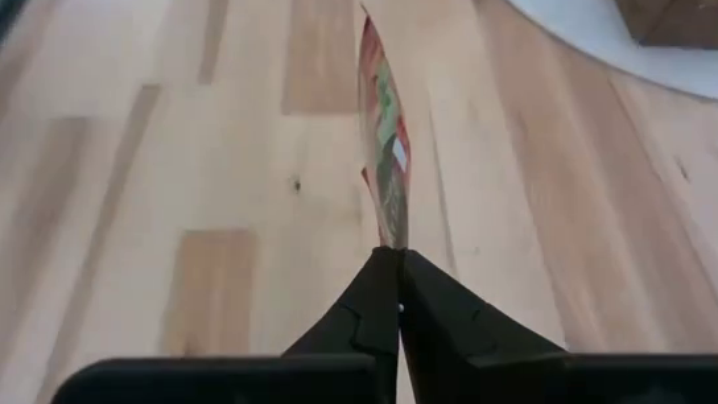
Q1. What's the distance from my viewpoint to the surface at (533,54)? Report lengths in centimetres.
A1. Roughly 28.5 cm.

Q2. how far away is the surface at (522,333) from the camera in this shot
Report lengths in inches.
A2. About 2.5 in.

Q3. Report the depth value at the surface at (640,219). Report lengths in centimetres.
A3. The surface at (640,219) sits about 22.2 cm away.

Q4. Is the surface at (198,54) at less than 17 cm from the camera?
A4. nope

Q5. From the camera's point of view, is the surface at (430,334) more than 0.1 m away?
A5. nope

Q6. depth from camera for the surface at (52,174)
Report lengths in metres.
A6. I'd estimate 0.223 m.

